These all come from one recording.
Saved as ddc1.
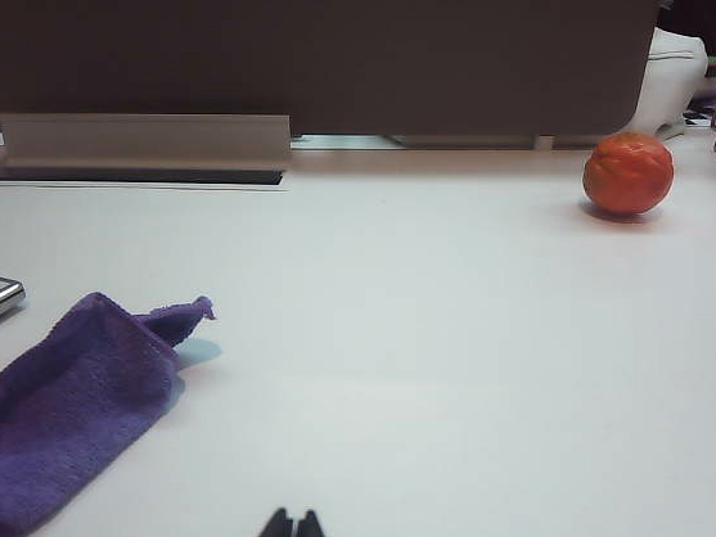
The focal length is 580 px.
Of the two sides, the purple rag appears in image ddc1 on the left.
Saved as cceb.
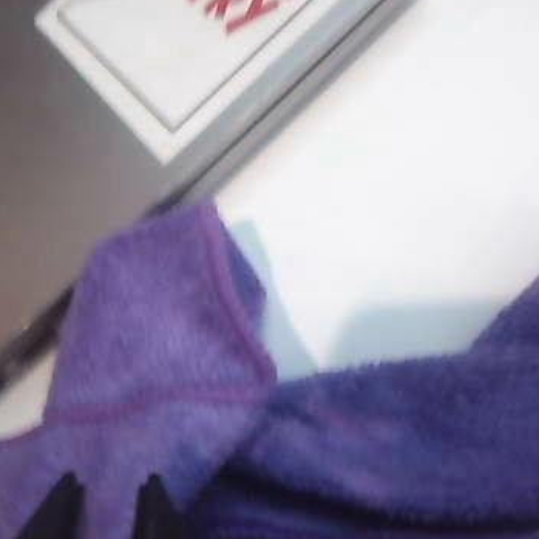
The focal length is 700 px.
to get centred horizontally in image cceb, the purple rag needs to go left.
